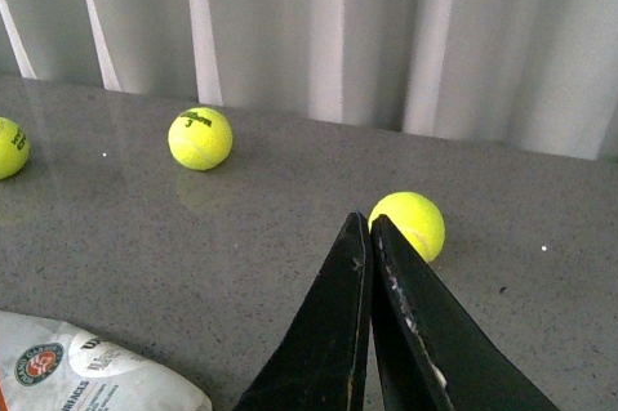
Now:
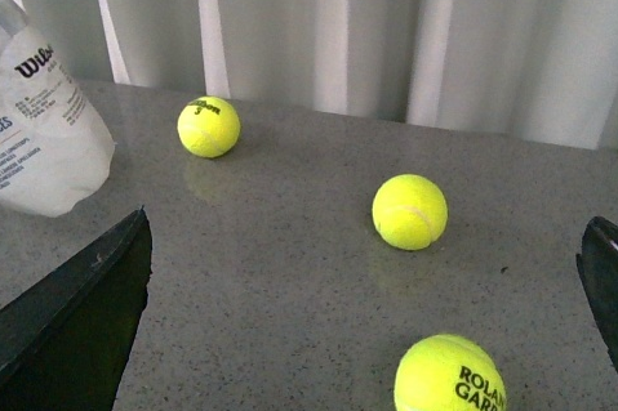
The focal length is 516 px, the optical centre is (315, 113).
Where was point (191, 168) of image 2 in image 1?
[182, 181]
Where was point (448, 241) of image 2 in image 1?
[445, 259]
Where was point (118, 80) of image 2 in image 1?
[107, 86]
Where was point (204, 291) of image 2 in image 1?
[195, 315]
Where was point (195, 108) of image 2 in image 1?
[186, 121]
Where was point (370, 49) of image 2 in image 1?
[366, 57]
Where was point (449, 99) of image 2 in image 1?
[446, 109]
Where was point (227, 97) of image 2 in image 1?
[220, 104]
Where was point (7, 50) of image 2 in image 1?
moved
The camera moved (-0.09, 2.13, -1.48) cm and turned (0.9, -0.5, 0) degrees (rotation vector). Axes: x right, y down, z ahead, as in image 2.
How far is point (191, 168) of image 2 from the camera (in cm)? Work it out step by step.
Same point in image 1: (182, 181)
Lens distortion: small
Corrected for the turn = (182, 181) rotated by (-0.9, 0.5, 0) degrees = (187, 189)
Disparity in y = 189 - 168 = 21 px
Pixels from centre = 189 - 113 = 76 px
Depth = (focal length × move down - pixels from centre × move ahead) / disparity = (516 × 2.13 - 76 × (-1.48)) / 21 = (1099.08 - (-112.48)) / 21 = 1211.56 / 21 = 57.7 cm
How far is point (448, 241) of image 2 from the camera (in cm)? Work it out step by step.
Same point in image 1: (445, 259)
Lens distortion: small
Corrected for the turn = (445, 259) rotated by (-0.9, 0.5, 0) degrees = (450, 268)
Disparity in y = 268 - 241 = 27 px
Pixels from centre = 268 - 113 = 155 px
Depth = (focal length × move down - pixels from centre × move ahead) / disparity = (516 × 2.13 - 155 × (-1.48)) / 27 = (1099.08 - (-229.4)) / 27 = 1328.48 / 27 = 49.2 cm
